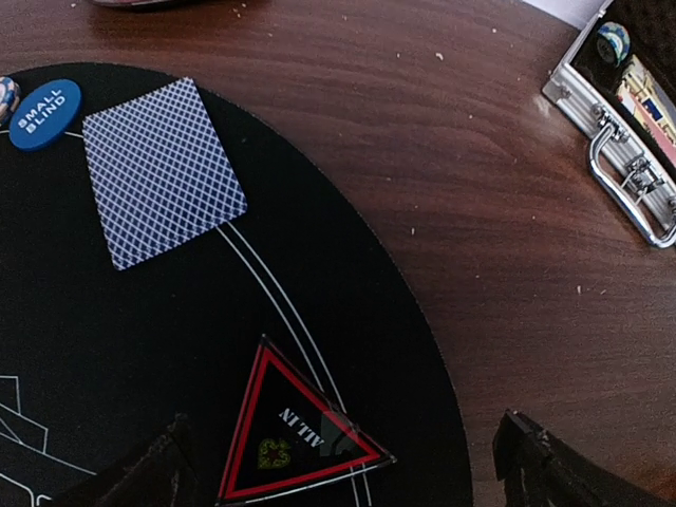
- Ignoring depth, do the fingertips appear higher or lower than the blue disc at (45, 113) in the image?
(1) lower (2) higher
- 1
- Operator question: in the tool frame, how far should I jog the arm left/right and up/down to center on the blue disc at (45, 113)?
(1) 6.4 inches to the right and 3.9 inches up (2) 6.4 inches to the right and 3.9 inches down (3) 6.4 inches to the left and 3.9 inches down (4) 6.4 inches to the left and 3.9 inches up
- 4
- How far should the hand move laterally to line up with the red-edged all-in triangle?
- 0.8 inches to the left
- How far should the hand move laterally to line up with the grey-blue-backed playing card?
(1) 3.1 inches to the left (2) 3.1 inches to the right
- 1
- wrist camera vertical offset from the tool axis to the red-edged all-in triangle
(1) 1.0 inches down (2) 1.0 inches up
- 1
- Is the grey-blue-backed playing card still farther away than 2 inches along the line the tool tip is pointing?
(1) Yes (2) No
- 1
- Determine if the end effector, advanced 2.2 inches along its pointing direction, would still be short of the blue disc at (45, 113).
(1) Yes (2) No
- 1
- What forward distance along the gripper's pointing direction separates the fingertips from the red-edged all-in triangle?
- 0.6 inches
